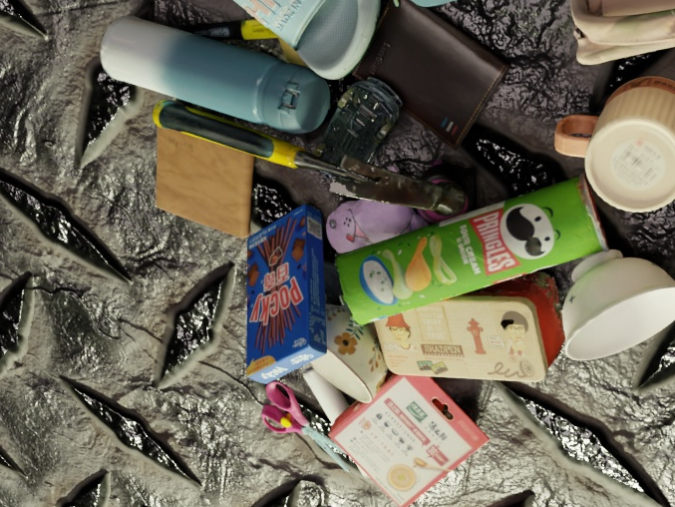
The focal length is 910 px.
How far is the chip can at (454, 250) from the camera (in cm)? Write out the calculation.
Opposite edges: (342, 293), (596, 212)
True size across the view ≈ 23.5 cm
Size in pixels = √((596 − 342)² + (293 − 212)²) = 267 px
Distance = focal length × true size ÷ size in pixels = 910 × 23.5 ÷ 267 = 80.1 cm
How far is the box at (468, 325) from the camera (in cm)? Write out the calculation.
Opposite edges: (389, 369), (561, 318)
True size across the view ≈ 17.0 cm
Size in pixels = √((561 − 389)² + (369 − 318)²) = 179 px
Distance = focal length × true size ÷ size in pixels = 910 × 17.0 ÷ 179 = 86.4 cm
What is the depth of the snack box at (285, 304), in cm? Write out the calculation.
Opposite edges: (285, 214), (285, 375)
True size across the view ≈ 15.5 cm
Size in pixels = 375 − 214 = 161 px
Distance = focal length × true size ÷ size in pixels = 910 × 15.5 ÷ 161 = 87.6 cm
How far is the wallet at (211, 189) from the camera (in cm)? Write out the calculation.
Opposite edges: (157, 128), (246, 237)
True size across the view ≈ 14.3 cm
Size in pixels = √((246 − 157)² + (237 − 128)²) = 141 px
Distance = focal length × true size ÷ size in pixels = 910 × 14.3 ÷ 141 = 92.3 cm
